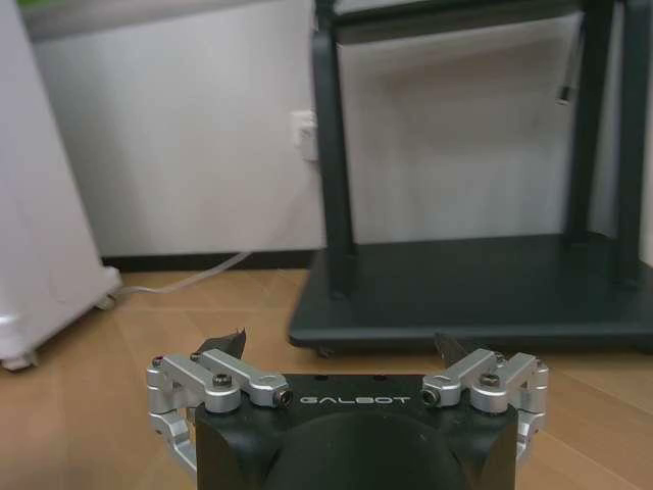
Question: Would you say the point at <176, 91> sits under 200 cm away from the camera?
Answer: yes

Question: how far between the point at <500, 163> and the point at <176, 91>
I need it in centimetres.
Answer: The distance is about 84.6 cm.

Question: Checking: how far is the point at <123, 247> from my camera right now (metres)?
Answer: The camera is 1.253 m from the point at <123, 247>.

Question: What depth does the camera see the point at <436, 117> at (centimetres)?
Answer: Roughly 95.2 cm from the viewpoint.

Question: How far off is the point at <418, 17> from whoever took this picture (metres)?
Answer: About 0.658 m from the camera.

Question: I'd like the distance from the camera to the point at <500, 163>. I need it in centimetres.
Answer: It's about 96.3 cm away.

